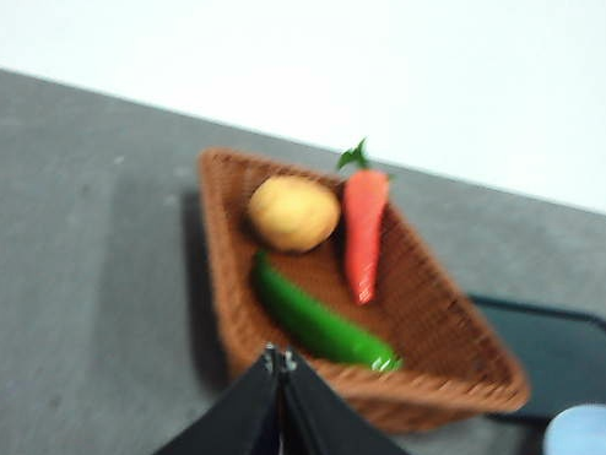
Query: Which side of the photo is the brown wicker basket at pixel [455, 348] not on, right or left?
Result: left
Query: Moving the brown wicker basket at pixel [455, 348] away from the photo's centre by pulling: which side is the puller on, left or right?
Result: right
